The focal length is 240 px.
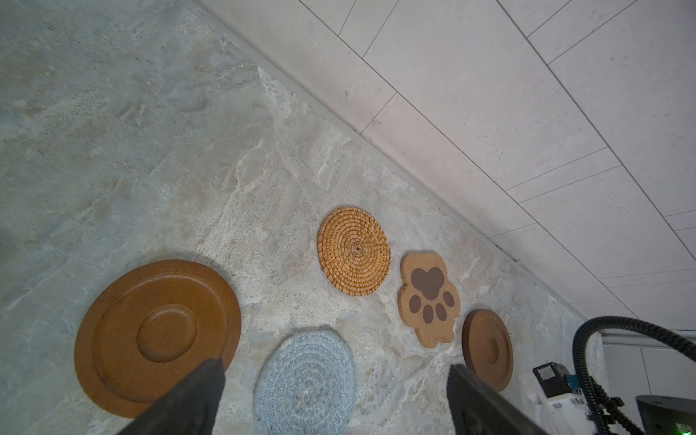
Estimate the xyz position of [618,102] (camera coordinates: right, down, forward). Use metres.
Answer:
(0.303, -0.130, 0.262)

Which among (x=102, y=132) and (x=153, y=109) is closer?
(x=102, y=132)

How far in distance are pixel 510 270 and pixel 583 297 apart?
24.7 cm

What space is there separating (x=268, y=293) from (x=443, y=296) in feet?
0.836

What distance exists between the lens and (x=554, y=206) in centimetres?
39.1

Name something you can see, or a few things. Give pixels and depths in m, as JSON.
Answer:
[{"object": "grey-blue coaster", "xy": [305, 385], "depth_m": 0.238}]

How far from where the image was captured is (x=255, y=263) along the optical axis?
0.253 metres

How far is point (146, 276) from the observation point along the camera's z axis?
0.201 meters

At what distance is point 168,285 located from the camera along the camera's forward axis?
207 mm

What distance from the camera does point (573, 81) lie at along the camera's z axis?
0.261 metres

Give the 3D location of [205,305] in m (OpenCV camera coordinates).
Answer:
(-0.116, 0.061, 0.216)

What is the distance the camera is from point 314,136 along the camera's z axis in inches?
13.05

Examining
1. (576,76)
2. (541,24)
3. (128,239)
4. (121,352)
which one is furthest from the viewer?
(576,76)

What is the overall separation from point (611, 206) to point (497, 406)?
18.53 inches

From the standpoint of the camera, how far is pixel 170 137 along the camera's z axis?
24.5 centimetres

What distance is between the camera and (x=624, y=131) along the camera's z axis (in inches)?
11.08

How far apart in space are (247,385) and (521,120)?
419mm

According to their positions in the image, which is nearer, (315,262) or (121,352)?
(121,352)
